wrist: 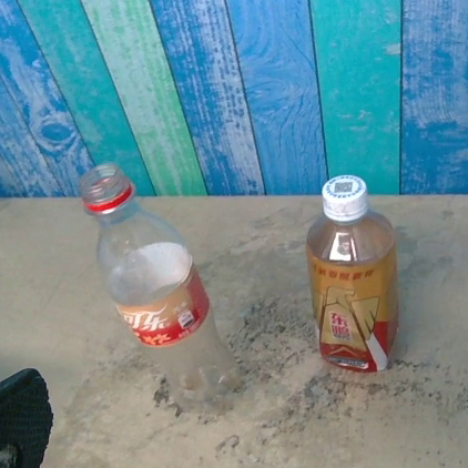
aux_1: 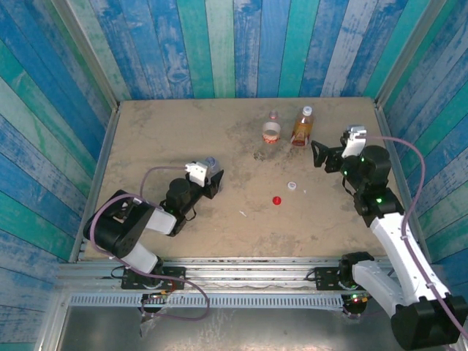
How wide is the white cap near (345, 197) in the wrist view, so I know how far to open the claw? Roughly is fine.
3 centimetres.
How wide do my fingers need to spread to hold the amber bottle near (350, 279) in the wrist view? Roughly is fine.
6 centimetres.
